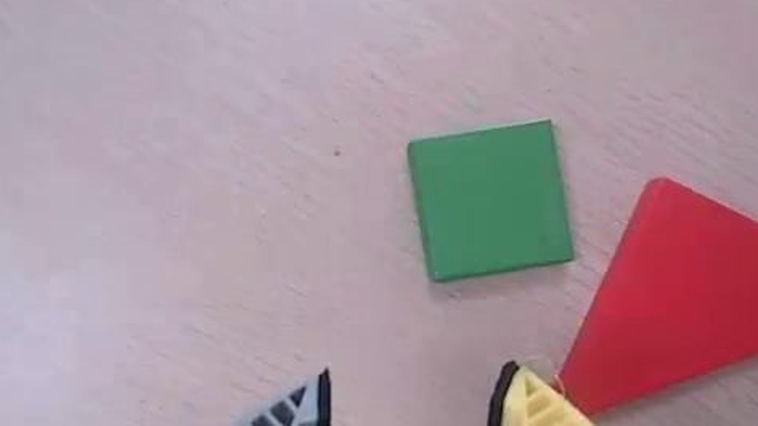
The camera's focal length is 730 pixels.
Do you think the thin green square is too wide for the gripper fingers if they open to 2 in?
No.
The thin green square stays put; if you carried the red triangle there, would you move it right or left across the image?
Left.
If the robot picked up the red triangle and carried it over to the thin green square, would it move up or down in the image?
Up.
